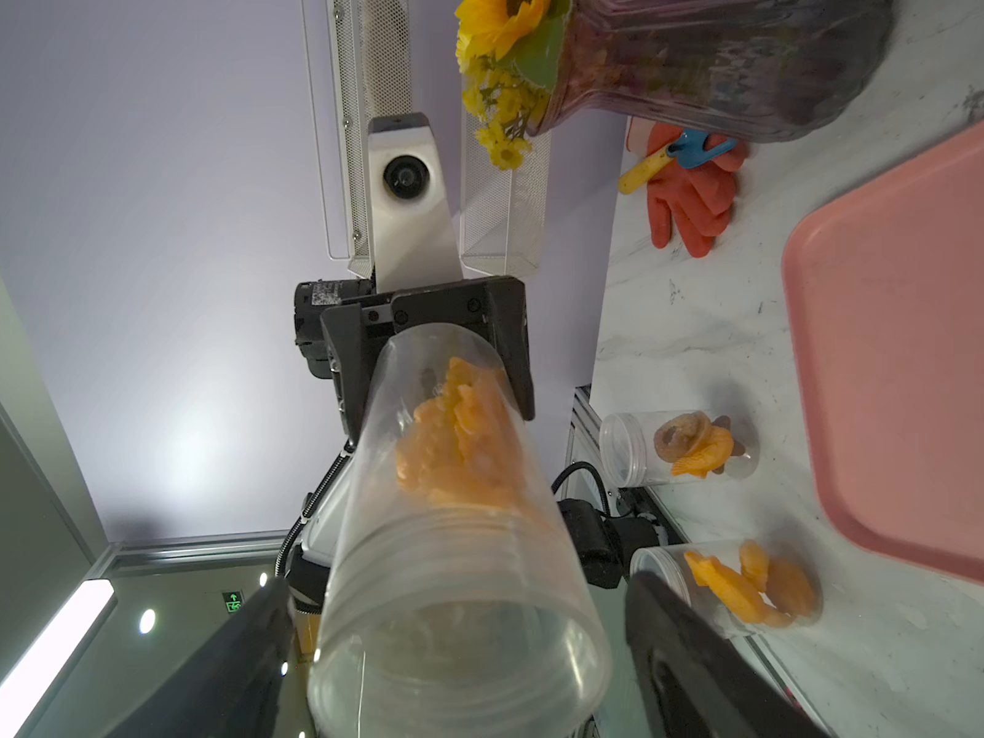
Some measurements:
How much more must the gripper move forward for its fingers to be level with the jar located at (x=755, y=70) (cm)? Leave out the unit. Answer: 26.2
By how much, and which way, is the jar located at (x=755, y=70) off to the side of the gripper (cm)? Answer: 19.5 right
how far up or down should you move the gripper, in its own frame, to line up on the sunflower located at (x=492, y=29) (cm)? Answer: 14.2 up
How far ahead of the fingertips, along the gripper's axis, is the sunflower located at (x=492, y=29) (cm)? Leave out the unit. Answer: 23.9
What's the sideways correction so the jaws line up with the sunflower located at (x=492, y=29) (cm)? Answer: 2.0 right
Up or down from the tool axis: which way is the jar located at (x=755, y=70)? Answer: up
